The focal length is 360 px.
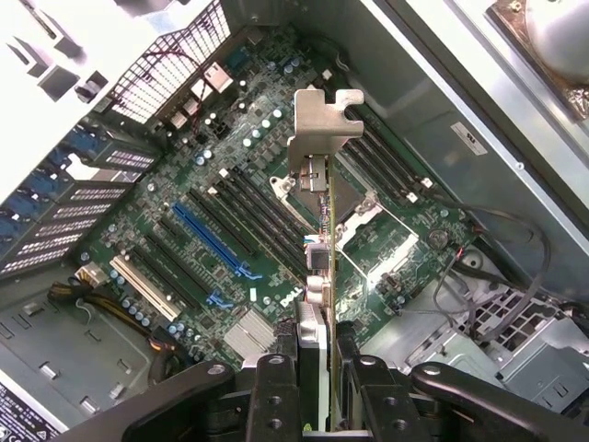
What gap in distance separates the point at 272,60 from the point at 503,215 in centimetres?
25.3

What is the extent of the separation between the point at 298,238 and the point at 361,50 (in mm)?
180

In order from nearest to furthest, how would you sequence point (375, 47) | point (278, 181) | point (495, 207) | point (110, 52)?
1. point (110, 52)
2. point (375, 47)
3. point (495, 207)
4. point (278, 181)

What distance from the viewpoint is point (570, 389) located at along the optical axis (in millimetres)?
311

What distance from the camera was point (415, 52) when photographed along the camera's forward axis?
0.215 metres

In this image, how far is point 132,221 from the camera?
1.203 ft

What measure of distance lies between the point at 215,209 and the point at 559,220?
0.283m

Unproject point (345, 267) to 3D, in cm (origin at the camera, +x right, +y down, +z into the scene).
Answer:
(5.4, 4.3, 37.6)

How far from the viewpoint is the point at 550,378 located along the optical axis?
31.1 centimetres

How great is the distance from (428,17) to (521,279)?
29.5 centimetres

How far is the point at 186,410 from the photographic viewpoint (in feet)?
0.301

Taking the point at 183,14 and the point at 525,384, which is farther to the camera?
the point at 525,384

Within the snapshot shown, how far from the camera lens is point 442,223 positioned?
1.228 ft

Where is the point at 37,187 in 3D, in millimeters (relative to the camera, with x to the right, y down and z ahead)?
(-173, -26, 242)

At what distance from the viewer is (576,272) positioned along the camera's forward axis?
27.5cm

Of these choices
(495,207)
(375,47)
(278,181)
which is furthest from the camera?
(278,181)

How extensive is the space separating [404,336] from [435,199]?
0.508 feet

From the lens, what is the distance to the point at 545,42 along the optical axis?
0.367 metres

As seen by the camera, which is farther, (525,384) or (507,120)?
(525,384)

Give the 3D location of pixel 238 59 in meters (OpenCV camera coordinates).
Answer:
(-0.053, -0.160, 0.347)

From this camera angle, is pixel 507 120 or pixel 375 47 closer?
pixel 507 120

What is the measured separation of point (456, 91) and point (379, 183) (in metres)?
0.155

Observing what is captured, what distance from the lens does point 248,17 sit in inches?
11.30
